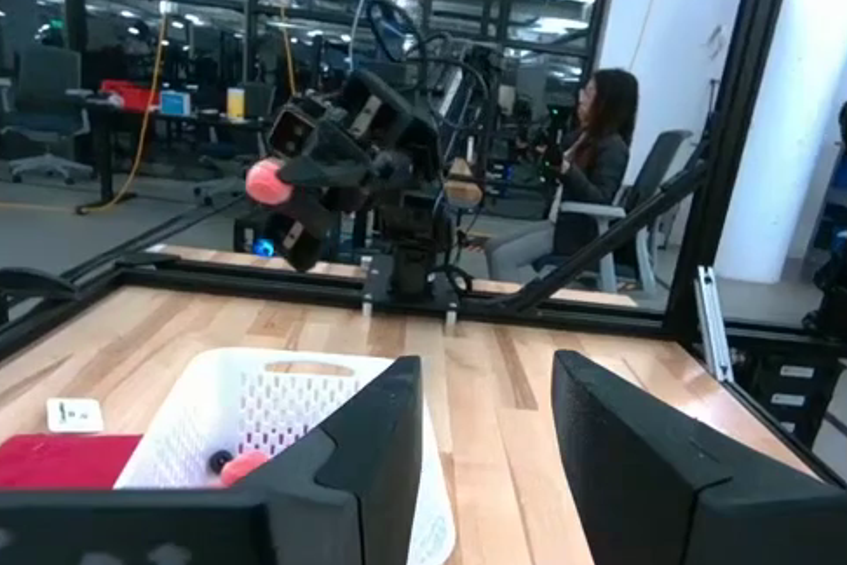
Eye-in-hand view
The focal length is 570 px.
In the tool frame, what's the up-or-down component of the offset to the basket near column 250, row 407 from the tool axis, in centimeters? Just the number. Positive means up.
-18

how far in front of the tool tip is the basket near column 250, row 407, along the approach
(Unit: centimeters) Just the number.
26

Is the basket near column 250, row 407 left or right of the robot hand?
left

